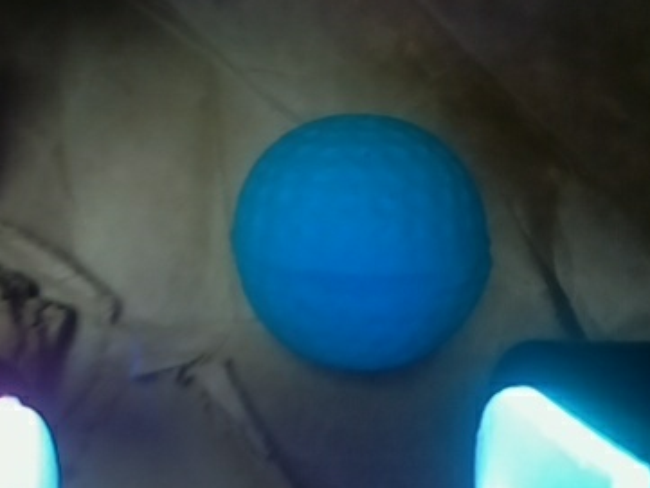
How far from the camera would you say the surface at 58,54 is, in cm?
10.2 centimeters
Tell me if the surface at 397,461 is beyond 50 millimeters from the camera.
yep
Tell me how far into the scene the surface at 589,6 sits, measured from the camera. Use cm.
7.8 centimeters
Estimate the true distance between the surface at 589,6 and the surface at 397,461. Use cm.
8.0 centimeters
